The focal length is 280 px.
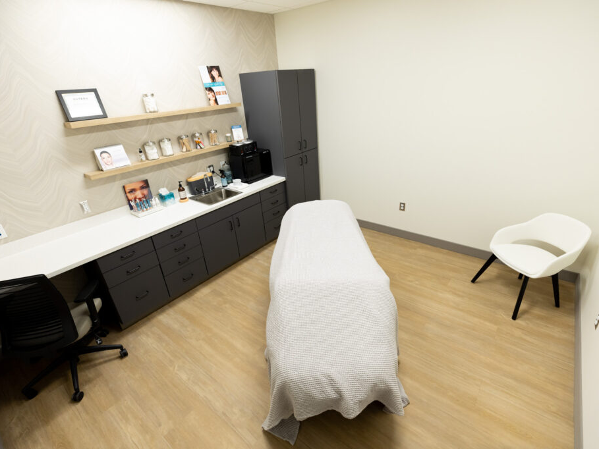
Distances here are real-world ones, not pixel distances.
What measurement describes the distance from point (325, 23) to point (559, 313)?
381cm

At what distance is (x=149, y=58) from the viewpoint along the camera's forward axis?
2.85 metres

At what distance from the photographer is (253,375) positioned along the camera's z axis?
2.09 meters

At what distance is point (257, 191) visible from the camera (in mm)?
3355

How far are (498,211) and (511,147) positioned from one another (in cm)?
64

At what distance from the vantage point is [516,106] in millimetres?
2493

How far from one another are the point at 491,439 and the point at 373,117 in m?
3.10

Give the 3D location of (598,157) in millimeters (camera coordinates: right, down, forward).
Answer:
(2435, -544, 2261)

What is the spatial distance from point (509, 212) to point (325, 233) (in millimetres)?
2067

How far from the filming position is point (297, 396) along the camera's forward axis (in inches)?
52.6

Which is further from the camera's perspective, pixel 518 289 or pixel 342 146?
pixel 342 146

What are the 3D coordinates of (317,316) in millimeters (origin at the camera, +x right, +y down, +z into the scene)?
(100, 497, 1528)

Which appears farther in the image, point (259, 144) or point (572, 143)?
point (259, 144)

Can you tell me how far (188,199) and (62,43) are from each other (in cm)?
162

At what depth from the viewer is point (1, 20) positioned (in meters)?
2.07

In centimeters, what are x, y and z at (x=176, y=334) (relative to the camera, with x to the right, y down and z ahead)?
(-108, 97, 251)

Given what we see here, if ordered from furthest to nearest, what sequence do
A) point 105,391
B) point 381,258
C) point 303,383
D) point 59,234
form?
point 381,258 > point 59,234 > point 105,391 > point 303,383

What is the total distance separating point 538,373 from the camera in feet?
6.25

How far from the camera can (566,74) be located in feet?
7.28

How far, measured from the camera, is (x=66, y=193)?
8.41 ft

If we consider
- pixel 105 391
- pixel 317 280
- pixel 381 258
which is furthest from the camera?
pixel 381 258

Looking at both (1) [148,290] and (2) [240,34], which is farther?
(2) [240,34]

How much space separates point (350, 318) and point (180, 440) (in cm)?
130
